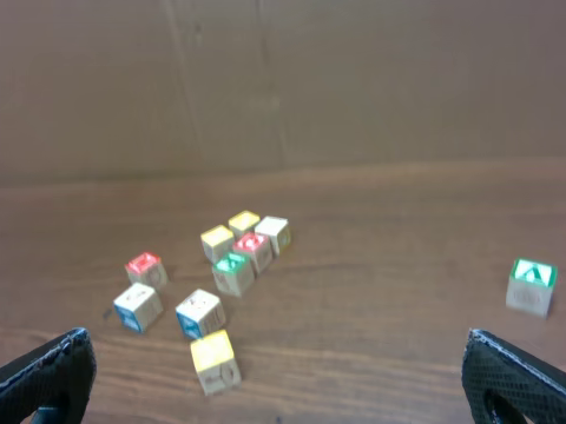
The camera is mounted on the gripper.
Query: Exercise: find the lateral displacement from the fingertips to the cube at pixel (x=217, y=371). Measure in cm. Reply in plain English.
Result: For the cube at pixel (x=217, y=371): 4.5 cm to the left.
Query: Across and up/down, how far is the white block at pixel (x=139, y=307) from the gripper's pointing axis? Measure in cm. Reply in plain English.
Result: The sideways and vertical offset from the gripper's axis to the white block at pixel (x=139, y=307) is 12.9 cm to the left and 16.0 cm down.
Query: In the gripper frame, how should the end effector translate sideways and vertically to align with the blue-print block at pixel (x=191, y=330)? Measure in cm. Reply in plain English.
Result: The alignment correction needed for the blue-print block at pixel (x=191, y=330) in the end effector's frame is 7.6 cm to the left and 16.7 cm down.
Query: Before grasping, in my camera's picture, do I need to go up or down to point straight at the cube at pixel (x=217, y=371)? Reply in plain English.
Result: Shift down.
